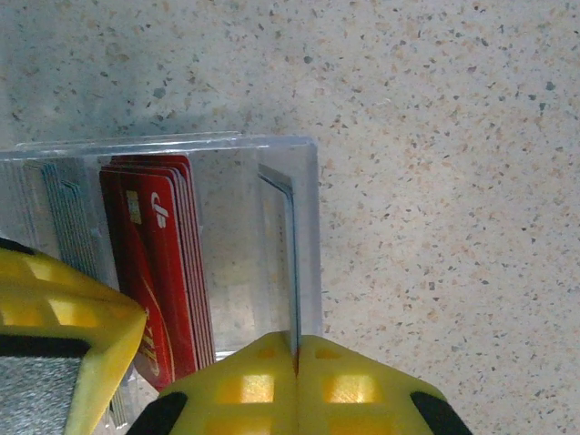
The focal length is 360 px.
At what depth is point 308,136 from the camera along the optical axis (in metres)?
0.156

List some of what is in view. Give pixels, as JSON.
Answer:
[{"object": "clear box", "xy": [309, 181]}, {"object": "silver card", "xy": [292, 245]}]

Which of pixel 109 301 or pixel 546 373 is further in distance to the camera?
pixel 546 373

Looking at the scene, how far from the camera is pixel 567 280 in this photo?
0.602ft

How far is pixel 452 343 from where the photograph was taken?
186 millimetres

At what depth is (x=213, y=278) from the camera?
167 mm

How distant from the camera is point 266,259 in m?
0.167

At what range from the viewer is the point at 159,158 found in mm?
105

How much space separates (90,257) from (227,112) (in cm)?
7.7

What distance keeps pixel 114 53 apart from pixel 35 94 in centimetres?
3.6

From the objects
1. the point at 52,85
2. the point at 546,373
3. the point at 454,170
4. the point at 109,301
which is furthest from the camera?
the point at 546,373

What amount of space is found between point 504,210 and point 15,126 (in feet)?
0.725

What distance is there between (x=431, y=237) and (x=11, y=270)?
161 millimetres

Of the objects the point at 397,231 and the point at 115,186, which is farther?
the point at 397,231

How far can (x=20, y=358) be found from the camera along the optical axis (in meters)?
0.064

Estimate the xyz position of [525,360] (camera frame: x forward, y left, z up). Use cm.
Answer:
(19.3, -13.0, -7.9)

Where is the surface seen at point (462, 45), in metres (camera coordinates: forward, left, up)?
(0.152, -0.074, 0.074)

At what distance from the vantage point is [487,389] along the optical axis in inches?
7.70
